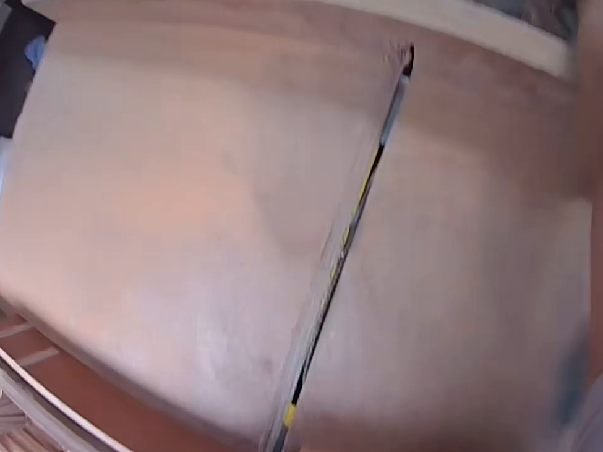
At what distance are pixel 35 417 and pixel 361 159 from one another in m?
0.490

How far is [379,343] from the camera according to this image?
367 millimetres

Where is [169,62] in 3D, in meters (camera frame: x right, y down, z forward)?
(-0.163, -0.197, 0.412)

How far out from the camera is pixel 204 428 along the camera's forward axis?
1.332 feet

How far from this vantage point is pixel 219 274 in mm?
403

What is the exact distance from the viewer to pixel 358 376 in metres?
0.368

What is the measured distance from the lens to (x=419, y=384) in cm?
35.5

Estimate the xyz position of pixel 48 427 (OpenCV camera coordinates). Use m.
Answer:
(-0.319, 0.227, 0.337)

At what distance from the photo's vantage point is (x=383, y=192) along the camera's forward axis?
1.196ft

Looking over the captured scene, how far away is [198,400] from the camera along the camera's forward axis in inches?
16.00

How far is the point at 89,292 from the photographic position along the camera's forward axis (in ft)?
1.444

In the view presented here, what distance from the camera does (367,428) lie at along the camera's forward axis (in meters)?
0.362

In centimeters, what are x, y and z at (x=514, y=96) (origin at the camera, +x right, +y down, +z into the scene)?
(18.8, -12.3, 29.5)
